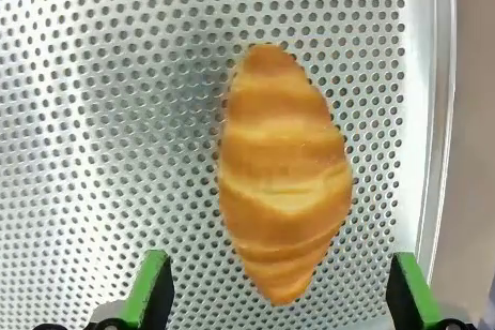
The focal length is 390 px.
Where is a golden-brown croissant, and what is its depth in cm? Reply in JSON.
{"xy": [282, 170], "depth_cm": 16.9}
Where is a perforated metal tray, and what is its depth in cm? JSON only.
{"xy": [64, 100], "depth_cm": 18.2}
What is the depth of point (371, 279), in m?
0.260
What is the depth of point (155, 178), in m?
0.206
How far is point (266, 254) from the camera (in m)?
0.187
